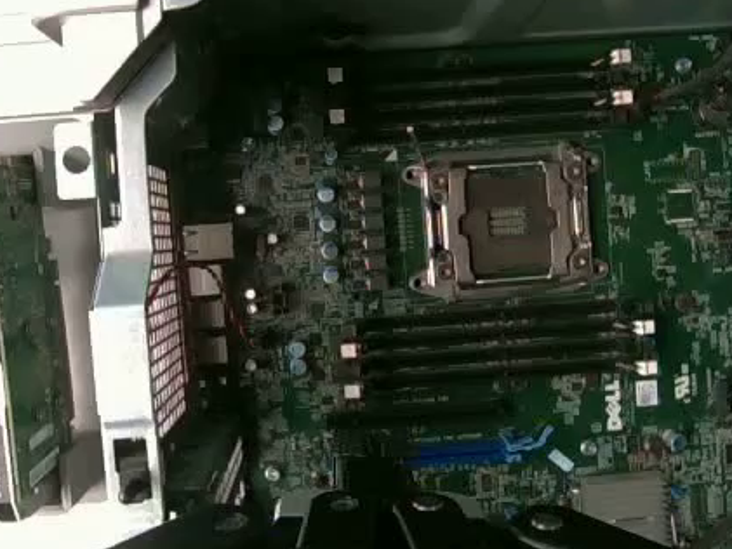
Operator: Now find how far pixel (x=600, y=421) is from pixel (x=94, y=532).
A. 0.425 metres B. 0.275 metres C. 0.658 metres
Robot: B
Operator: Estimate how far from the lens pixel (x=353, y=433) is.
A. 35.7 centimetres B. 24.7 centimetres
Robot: A
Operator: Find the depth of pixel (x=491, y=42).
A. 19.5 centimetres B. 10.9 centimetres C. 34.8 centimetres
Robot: C
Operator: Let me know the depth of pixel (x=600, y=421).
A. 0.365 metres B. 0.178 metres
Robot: A
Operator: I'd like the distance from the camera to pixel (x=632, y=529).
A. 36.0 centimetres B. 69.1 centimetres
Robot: A
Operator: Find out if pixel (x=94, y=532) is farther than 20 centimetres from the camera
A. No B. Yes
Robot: B
